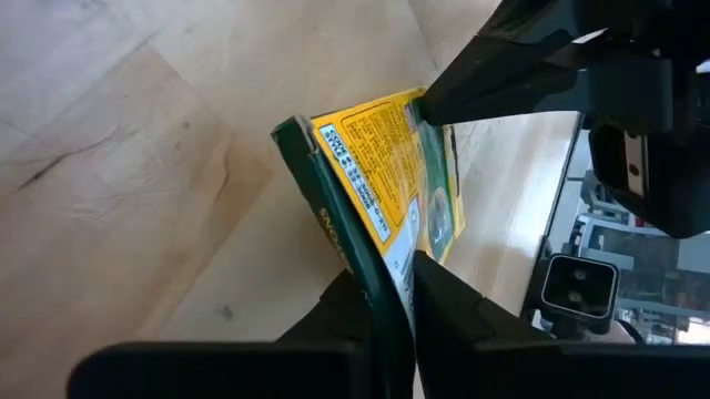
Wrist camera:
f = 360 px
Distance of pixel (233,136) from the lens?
around 9.0 centimeters

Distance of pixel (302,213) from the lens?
around 10.8 centimeters

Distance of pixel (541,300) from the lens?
around 26.2 centimeters

